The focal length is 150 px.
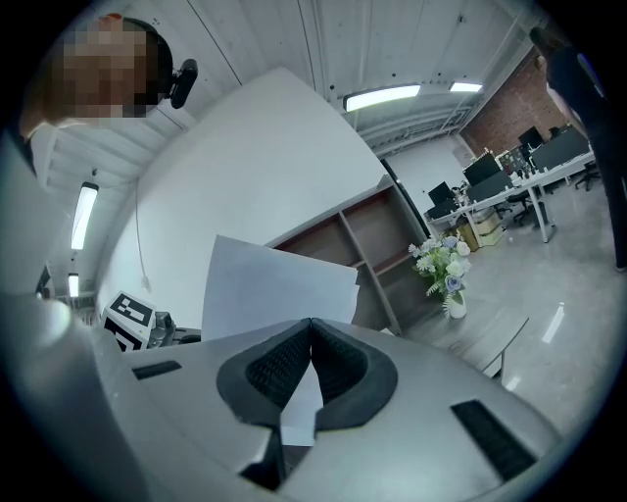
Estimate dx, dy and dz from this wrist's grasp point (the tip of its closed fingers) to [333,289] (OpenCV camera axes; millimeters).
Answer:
(37, 13, 121)

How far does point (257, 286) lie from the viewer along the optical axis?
199mm

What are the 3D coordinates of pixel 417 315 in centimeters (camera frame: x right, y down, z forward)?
(45.4, 29.7, 54.0)

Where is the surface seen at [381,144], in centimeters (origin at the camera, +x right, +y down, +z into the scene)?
(162.0, -249.1, 297.4)

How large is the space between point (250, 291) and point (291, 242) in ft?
1.531

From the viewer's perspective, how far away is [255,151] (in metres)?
0.769

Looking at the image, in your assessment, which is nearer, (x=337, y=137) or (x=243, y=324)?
(x=243, y=324)

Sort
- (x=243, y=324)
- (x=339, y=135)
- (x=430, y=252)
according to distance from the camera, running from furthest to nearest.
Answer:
(x=339, y=135) > (x=430, y=252) > (x=243, y=324)

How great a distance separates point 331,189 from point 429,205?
12.048ft

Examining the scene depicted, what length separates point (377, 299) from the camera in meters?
0.631

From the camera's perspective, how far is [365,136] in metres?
2.331

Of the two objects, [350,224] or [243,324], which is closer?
[243,324]

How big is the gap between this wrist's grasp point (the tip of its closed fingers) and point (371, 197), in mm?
581

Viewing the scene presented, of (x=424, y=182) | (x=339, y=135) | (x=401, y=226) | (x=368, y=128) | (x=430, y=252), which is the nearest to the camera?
(x=430, y=252)

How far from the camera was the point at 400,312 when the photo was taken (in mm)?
620

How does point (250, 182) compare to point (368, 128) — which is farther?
point (368, 128)

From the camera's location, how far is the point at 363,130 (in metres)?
2.191

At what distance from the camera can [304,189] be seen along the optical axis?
0.713 metres

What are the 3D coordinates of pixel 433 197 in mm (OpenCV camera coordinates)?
(2689, -1134, 2724)

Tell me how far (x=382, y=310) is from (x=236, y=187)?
1003 mm

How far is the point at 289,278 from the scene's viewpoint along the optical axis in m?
0.214

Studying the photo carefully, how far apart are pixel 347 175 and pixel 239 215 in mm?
607

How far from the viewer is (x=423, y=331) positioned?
0.431 metres

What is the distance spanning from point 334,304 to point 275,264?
0.110m

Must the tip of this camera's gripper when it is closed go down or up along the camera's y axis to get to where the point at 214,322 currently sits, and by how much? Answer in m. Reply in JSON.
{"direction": "down", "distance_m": 0.053}

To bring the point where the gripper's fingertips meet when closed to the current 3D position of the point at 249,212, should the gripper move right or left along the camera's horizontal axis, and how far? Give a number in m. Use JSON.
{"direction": "left", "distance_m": 0.341}

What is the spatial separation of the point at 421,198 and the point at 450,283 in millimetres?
3827
